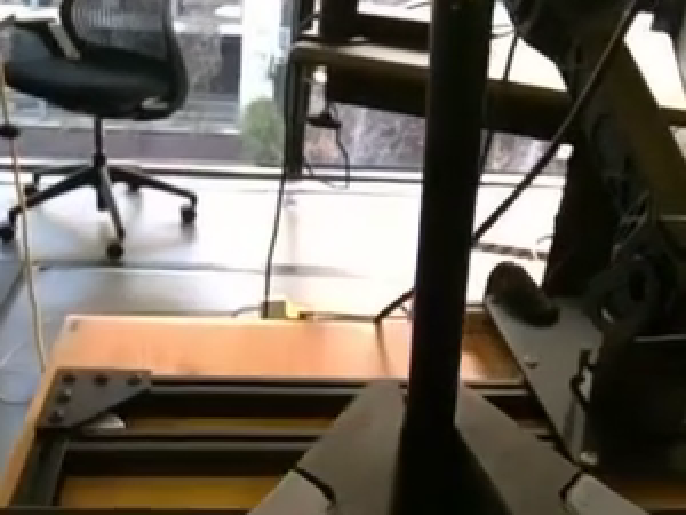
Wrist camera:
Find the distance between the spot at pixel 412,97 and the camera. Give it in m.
0.87 metres
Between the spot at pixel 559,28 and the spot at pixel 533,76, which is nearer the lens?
The spot at pixel 559,28
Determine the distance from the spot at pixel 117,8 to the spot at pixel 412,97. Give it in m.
2.00 metres
